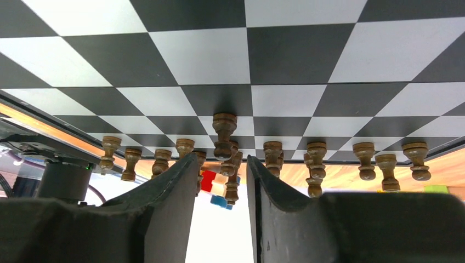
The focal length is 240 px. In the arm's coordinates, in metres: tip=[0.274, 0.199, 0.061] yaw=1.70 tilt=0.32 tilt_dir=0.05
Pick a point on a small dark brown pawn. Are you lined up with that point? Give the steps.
Small dark brown pawn: pixel (415, 150)
Where the gripper would land: (220, 158)
Offset right in the image ≈ 0.144 m
Offset up in the image ≈ -0.026 m, ignoring height (the point only appears above the landing spot because of the viewpoint)
Image right, in the arm's axes = (cos(yaw), sin(yaw)) = (cos(1.70), sin(1.70)) = (-0.129, 0.992)
Image up, in the arm's axes = (-sin(yaw), cos(yaw)) = (-0.992, -0.129)
Move = offset right × image right + offset up × image up = 0.144 × (-0.129, 0.992) + (-0.026) × (-0.992, -0.129) = (0.007, 0.146) m
Target = tip + move = (0.274, 0.199) + (0.007, 0.146) = (0.281, 0.345) m
Length of the move = √(0.007² + 0.146²) = 0.146 m
Lined up (within 0.02 m)? 0.146 ≥ 0.02, so no
